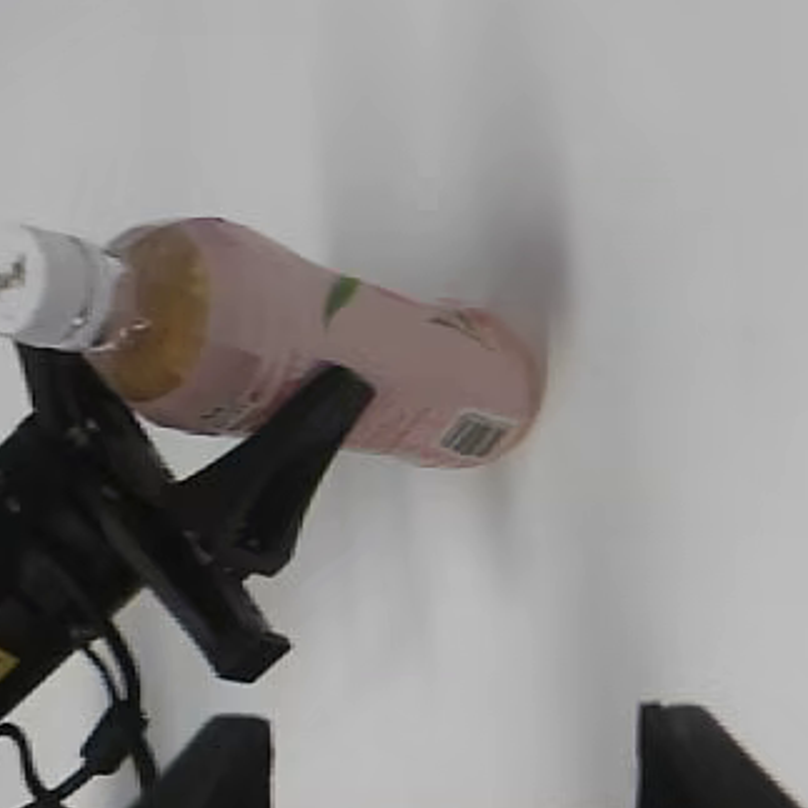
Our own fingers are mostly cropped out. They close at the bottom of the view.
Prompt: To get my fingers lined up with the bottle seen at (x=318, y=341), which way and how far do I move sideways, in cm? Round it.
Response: 4 to the left

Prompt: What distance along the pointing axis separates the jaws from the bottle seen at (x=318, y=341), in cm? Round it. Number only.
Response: 27

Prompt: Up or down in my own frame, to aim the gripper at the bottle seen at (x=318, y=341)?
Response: down

